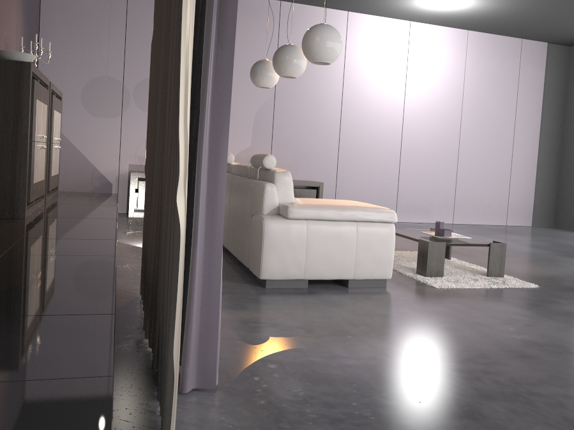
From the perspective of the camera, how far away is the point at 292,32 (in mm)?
7743

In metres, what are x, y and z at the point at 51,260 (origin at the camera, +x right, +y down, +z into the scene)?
(-1.06, 0.20, 2.59)

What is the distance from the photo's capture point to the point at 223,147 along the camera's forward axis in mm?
1890

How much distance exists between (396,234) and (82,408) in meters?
3.85

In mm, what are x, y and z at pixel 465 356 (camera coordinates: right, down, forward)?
(794, 632, 2527)

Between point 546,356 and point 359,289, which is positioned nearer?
point 546,356

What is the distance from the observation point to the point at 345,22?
794 cm

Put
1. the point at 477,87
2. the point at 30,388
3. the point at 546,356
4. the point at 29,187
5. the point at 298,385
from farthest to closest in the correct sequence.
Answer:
the point at 477,87 → the point at 29,187 → the point at 546,356 → the point at 298,385 → the point at 30,388

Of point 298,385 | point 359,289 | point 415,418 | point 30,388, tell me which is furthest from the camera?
point 359,289

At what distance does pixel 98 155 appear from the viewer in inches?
284

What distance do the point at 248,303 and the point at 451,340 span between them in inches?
44.4

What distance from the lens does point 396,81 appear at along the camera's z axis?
27.1 ft

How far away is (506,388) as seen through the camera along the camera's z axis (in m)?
2.19

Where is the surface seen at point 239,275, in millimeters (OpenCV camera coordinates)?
(-327, 422, 3958)

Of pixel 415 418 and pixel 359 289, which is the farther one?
pixel 359 289

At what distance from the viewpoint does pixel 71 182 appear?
7166 mm

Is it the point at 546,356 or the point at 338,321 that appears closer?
the point at 546,356

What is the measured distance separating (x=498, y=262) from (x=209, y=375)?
3.11m

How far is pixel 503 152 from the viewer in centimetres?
892

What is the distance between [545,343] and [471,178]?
6.33m

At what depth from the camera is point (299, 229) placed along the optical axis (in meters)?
3.61

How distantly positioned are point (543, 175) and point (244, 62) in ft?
17.3

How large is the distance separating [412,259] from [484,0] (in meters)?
3.91
